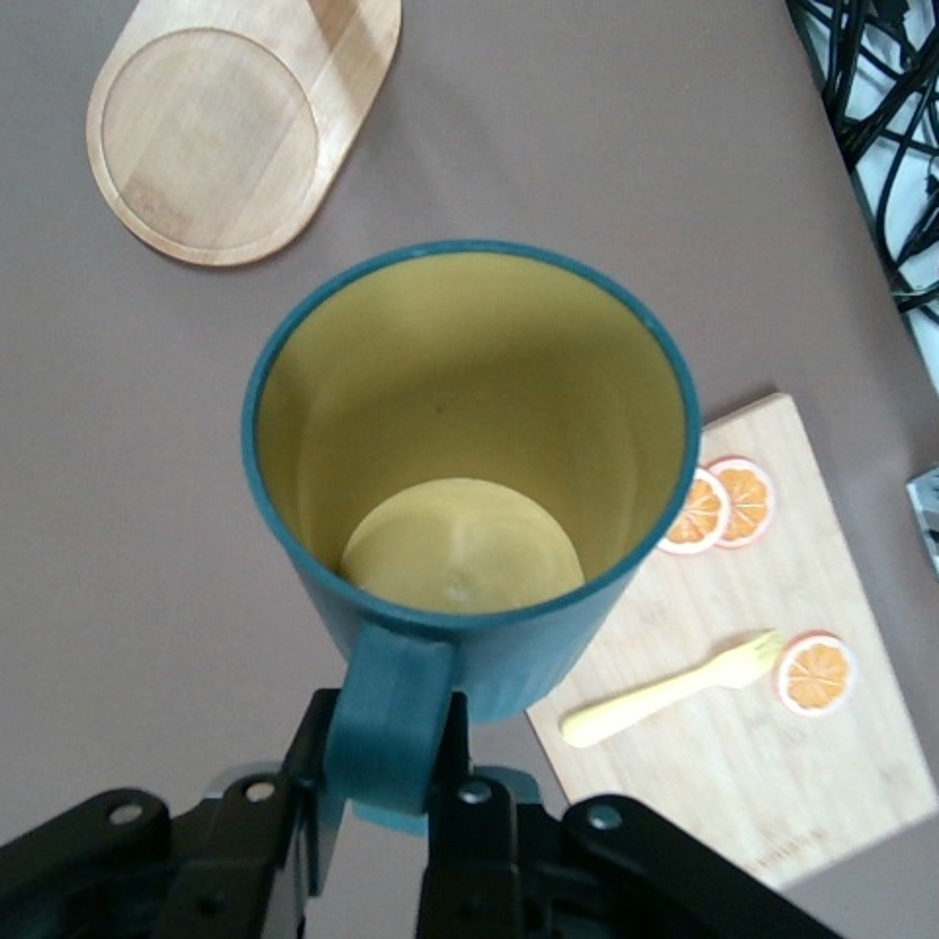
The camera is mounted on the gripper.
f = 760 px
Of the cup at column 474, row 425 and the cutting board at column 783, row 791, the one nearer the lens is the cup.
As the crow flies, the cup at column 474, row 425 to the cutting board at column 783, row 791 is 46 cm.
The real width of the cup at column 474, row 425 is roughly 7 cm.
